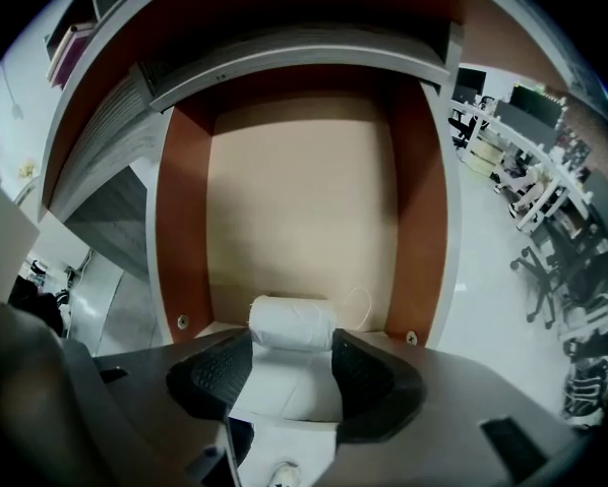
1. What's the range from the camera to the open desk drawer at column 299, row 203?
11.7 cm
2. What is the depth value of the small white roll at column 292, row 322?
9.3 cm
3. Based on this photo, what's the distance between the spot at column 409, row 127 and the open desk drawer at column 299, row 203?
10.5 cm
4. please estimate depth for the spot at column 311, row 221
11.7 cm
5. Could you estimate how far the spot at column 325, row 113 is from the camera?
11.1 cm
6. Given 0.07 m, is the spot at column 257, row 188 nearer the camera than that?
No
